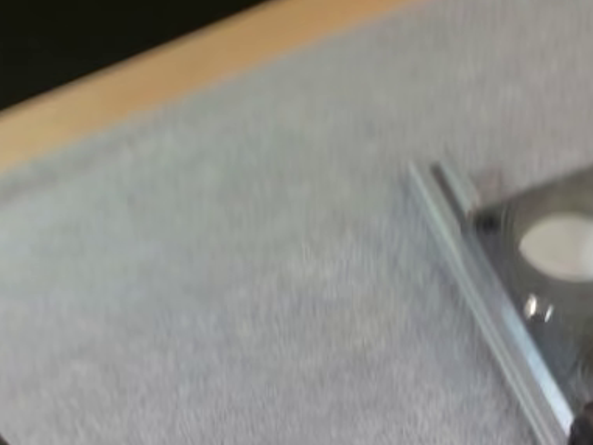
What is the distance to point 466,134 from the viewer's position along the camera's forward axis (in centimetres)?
52.7

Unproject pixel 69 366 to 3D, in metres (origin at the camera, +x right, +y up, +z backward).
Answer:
(-0.118, -0.075, -0.491)

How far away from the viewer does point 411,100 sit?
1.800ft

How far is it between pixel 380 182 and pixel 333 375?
0.116 m

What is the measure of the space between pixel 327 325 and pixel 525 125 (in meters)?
0.158

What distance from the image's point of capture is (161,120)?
1.895ft

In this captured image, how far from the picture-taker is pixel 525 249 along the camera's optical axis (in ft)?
1.442

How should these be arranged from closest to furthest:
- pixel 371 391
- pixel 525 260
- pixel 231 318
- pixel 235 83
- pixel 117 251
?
pixel 525 260, pixel 371 391, pixel 231 318, pixel 117 251, pixel 235 83

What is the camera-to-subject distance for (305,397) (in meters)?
0.457

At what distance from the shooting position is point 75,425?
0.471 meters

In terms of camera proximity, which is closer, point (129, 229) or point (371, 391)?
point (371, 391)

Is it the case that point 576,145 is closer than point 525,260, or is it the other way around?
point 525,260

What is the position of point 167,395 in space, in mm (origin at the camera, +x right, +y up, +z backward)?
(-64, -86, -471)

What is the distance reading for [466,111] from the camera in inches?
21.11

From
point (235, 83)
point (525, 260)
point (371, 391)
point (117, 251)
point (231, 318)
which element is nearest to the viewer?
point (525, 260)

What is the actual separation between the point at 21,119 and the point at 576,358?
0.382 meters

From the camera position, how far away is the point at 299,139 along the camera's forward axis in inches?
21.59

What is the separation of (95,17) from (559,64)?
0.552m

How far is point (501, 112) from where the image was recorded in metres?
0.531

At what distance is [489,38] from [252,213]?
0.580 feet

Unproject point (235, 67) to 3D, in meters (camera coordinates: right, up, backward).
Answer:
(-0.038, 0.097, -0.593)

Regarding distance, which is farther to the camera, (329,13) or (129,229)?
(329,13)

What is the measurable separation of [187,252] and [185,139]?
0.082 meters
